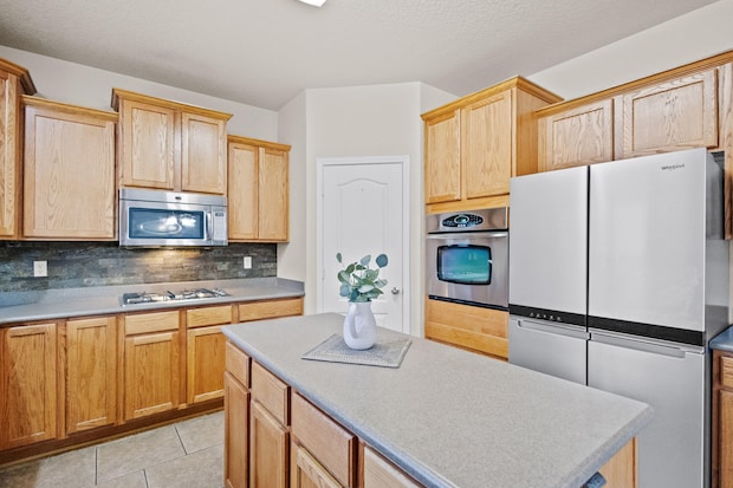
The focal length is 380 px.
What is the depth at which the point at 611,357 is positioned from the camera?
1.89 meters

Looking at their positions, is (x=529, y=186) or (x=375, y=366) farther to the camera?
(x=529, y=186)

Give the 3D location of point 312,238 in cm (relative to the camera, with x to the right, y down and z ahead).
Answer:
(-48, -5, 337)

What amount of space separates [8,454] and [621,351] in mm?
3478

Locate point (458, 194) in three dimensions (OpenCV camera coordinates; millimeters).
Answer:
(694, -376, 2858)

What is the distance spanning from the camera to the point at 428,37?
2.53 m

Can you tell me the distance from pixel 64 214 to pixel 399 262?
2.47 m

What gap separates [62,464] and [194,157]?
7.37 feet

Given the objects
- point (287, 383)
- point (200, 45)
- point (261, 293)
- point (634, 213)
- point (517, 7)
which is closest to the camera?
point (287, 383)

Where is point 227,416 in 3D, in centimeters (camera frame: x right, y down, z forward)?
(-69, 85, 185)

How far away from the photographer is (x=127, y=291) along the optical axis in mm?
3060

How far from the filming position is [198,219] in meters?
3.09

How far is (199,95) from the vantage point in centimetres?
347

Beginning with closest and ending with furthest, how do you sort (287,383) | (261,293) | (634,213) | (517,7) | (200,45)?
1. (287,383)
2. (634,213)
3. (517,7)
4. (200,45)
5. (261,293)

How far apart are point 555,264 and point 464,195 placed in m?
0.89

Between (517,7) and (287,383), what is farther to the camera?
(517,7)

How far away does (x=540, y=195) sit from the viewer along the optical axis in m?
2.22

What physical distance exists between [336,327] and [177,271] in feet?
6.85

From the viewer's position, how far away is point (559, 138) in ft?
8.44

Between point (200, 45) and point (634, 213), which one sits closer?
point (634, 213)

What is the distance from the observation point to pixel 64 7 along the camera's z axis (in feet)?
7.16

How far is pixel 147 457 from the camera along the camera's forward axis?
2338mm

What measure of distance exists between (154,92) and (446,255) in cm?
283
